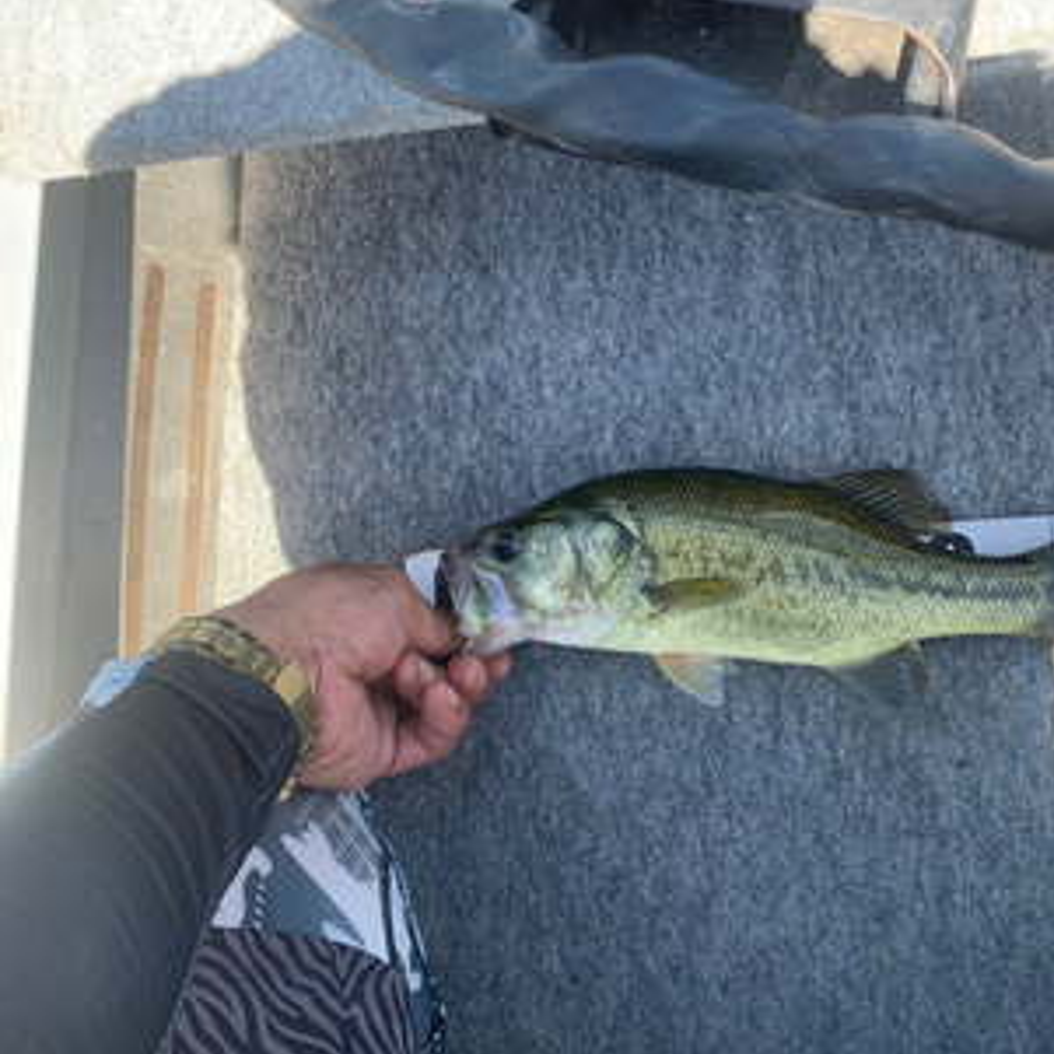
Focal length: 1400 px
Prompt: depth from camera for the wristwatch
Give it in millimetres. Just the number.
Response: 506

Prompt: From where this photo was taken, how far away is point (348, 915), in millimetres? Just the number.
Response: 590

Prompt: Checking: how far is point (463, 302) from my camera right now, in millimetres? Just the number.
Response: 694

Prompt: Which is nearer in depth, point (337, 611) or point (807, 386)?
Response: point (337, 611)

